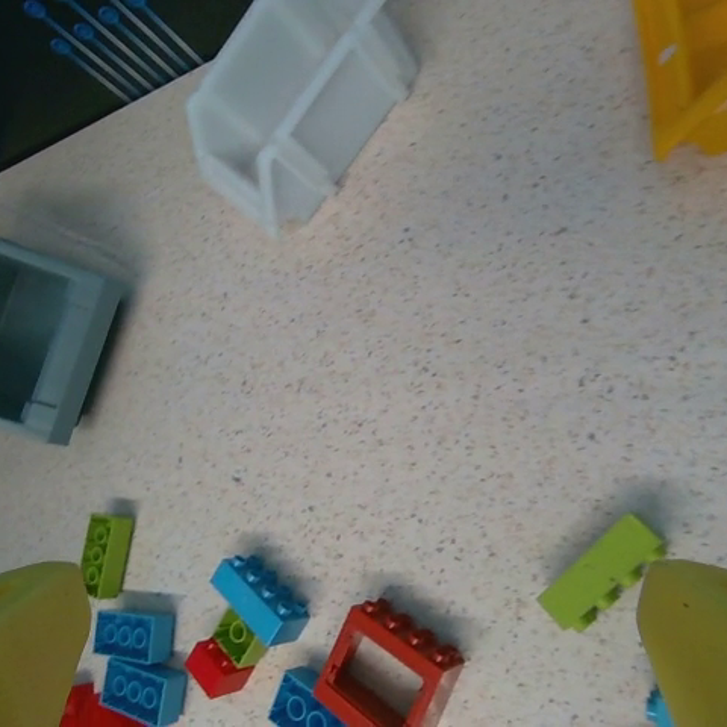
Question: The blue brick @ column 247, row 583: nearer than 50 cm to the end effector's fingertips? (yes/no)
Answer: Yes

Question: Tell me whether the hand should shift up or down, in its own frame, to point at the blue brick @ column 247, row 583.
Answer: Down

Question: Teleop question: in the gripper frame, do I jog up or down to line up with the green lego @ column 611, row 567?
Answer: Down

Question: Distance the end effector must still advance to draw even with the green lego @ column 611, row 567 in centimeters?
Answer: 14.1 cm

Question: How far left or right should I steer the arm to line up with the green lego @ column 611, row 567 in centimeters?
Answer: Right 12.1 cm

